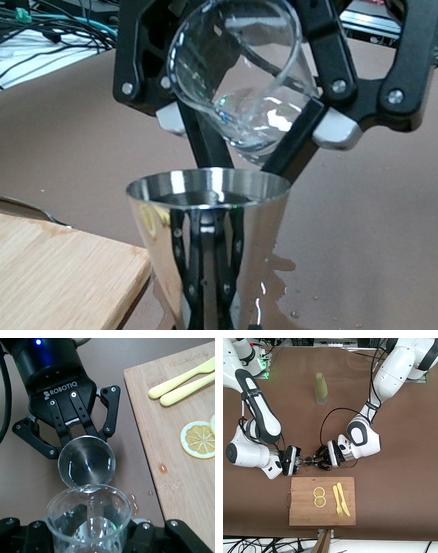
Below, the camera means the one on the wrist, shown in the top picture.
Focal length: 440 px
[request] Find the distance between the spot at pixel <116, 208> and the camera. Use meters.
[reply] about 0.356 m
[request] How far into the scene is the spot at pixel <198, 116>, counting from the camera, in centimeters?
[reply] about 20.1 cm
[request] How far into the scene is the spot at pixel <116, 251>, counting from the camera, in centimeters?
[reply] about 28.4 cm
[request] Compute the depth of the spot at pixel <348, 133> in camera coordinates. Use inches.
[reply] about 6.9 in
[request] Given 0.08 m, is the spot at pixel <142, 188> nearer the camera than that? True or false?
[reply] false
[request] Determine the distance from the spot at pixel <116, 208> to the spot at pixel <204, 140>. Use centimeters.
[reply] about 18.1 cm
